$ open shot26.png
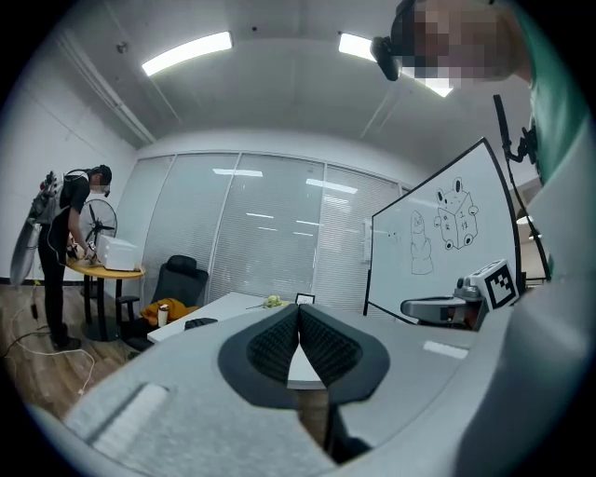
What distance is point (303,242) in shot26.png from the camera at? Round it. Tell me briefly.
Its depth is about 5 ft.
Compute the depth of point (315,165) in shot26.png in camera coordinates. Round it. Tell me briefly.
The camera is 5 ft from point (315,165) in shot26.png.
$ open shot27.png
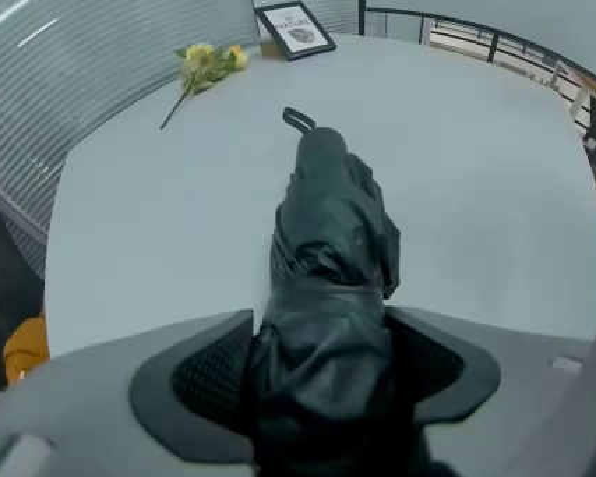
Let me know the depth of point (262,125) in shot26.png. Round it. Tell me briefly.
Point (262,125) in shot26.png sits about 6 ft away.
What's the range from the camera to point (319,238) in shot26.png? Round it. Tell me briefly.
It's 5 ft away.
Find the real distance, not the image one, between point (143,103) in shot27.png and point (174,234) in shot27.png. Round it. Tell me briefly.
My estimate is 2 ft.
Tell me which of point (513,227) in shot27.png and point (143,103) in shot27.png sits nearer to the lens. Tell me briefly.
The nearer one is point (513,227) in shot27.png.
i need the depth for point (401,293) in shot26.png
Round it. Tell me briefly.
3 ft from the camera.
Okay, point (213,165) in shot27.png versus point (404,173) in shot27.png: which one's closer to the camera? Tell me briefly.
I'd say point (404,173) in shot27.png.
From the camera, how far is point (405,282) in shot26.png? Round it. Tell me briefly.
Approximately 3 ft.
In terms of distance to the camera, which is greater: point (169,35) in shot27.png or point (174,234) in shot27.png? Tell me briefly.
point (169,35) in shot27.png
